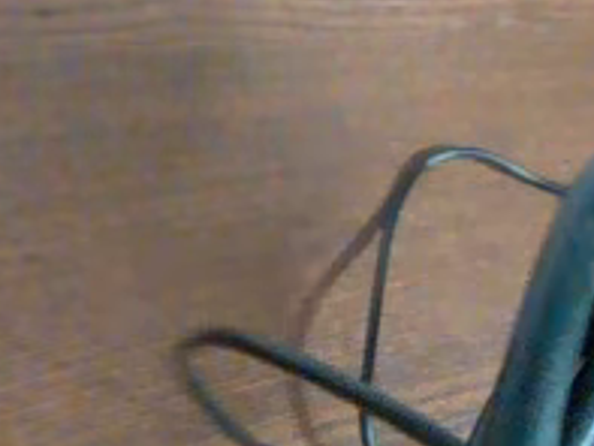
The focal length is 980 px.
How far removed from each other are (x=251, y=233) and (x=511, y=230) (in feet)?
0.319

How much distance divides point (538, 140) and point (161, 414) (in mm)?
181

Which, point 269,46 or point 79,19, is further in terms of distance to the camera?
point 269,46

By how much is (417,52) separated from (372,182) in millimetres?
64

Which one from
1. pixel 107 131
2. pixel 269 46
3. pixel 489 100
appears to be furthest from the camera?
pixel 489 100

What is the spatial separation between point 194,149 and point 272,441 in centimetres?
9.3

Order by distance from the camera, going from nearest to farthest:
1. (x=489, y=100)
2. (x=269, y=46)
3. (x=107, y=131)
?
(x=107, y=131), (x=269, y=46), (x=489, y=100)

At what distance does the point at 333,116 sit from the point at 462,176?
0.051 metres

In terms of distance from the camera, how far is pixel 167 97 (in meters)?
0.316

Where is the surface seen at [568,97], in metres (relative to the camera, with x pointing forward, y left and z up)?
(0.386, -0.110, 0.051)

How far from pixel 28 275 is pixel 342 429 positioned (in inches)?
3.76

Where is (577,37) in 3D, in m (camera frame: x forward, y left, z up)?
(0.405, -0.120, 0.080)

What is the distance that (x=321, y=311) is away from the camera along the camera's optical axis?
0.303 m

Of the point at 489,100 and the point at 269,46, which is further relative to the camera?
the point at 489,100

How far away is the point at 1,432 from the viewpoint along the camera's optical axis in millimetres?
256

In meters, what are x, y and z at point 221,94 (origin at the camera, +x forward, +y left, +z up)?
(0.324, 0.023, 0.041)

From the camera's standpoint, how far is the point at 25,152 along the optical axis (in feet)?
0.953

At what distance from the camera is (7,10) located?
0.309 m

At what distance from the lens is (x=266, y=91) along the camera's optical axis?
1.084ft

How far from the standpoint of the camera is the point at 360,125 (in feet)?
1.114

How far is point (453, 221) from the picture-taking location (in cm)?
33.5

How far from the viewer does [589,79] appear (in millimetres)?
396
